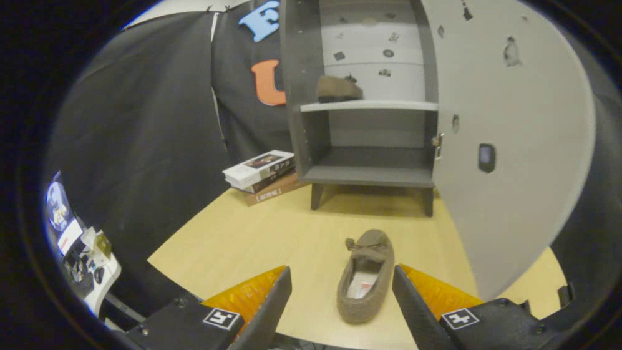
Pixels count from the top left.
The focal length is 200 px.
### I want to know how far the point at (372, 255) is from the wooden table at (246, 245). (Unit: cm) A rough figure will do. Leave out the unit.
31

### I want to know how far the point at (442, 97) is from the grey shoe cabinet at (309, 75). (Unit: cm) A rough figure will do. Leave out the unit.
36

### I want to know how far the point at (306, 234) is from the point at (314, 175). (Unit: cm) A rough figure will do. Leave out the unit.
18

### I want to know how far the point at (342, 240) is from the point at (249, 187). (Unit: cm) A rough figure will do. Leave out the unit.
36

### Estimate the camera's range to the grey shoe cabinet at (309, 75). (Unit: cm) A rough figure will do. Leave out the unit.
51

